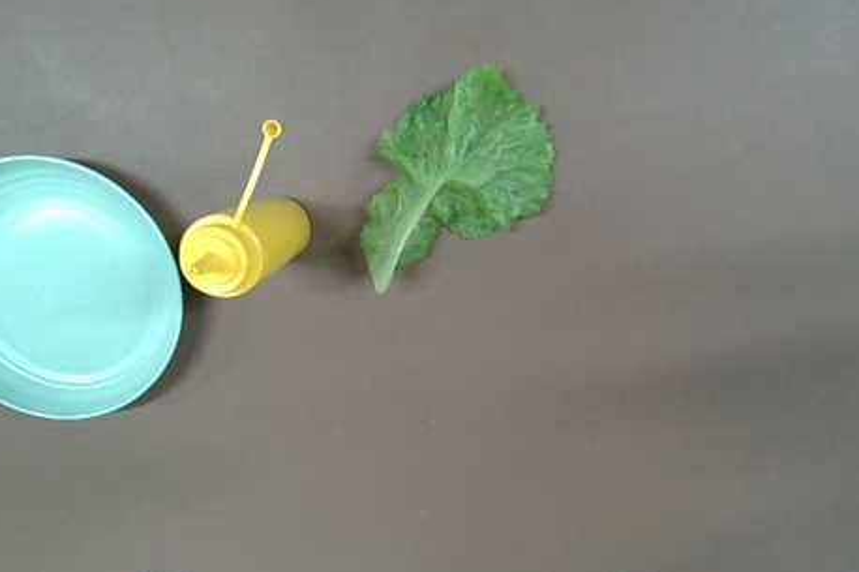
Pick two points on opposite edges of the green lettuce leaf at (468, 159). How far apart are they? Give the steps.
Physical span ≈ 14.2 cm
Endpoints: (367, 211), (544, 122)
Span in pixels = √((544 − 367)² + (211 − 122)²) = 198 px
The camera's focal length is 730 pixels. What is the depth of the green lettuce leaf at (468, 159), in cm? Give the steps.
Depth = focal length × physical span ÷ span in pixels = 730 × 14.2 ÷ 198 = 52.4 cm
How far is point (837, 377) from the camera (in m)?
0.570
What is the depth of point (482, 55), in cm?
51.3
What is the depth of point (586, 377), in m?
0.572
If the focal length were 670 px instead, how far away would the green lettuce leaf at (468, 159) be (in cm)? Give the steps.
Depth = focal length × physical span ÷ span in pixels = 670 × 14.2 ÷ 198 = 48.1 cm
